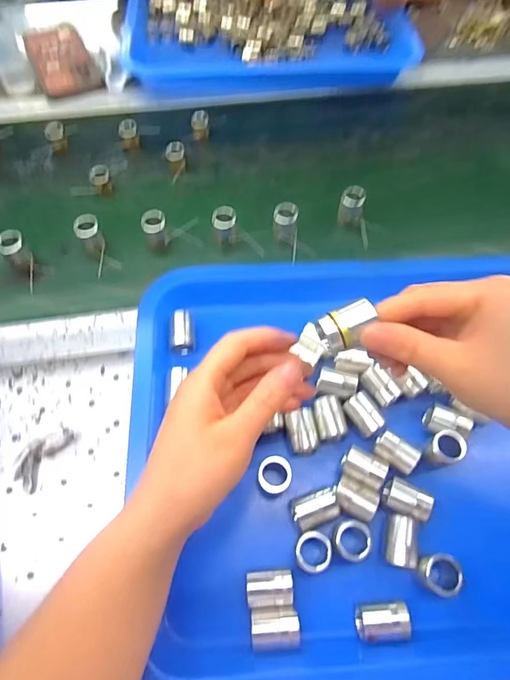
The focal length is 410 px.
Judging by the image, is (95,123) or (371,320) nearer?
(371,320)

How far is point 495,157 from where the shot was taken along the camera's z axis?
49.0 centimetres

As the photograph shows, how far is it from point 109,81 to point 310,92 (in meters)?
0.26

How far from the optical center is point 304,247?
41.9cm

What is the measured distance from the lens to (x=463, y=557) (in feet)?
1.09

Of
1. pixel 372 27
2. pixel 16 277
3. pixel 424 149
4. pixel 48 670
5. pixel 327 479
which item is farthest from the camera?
pixel 372 27

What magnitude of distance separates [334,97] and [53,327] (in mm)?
447

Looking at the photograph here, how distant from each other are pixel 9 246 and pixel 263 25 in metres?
0.46

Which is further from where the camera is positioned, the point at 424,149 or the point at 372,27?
the point at 372,27

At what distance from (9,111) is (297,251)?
0.41 m

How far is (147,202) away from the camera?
44.5cm

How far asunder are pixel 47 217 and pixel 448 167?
1.490 feet

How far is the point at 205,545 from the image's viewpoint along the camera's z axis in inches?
11.49

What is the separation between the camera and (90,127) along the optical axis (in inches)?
19.76

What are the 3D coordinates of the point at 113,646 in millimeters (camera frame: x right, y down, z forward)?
(-73, 158, 214)

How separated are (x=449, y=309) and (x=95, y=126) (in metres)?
0.48

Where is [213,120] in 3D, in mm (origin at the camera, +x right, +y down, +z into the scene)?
(-50, -269, 508)

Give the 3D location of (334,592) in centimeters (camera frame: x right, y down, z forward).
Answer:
(5.5, 17.4, 28.5)

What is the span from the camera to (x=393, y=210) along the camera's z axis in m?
0.45

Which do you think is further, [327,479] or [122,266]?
[122,266]

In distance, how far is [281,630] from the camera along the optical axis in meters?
0.25

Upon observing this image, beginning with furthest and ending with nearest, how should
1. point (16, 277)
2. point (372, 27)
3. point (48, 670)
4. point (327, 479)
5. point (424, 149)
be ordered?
point (372, 27), point (424, 149), point (16, 277), point (327, 479), point (48, 670)

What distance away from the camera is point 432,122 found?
0.52 metres
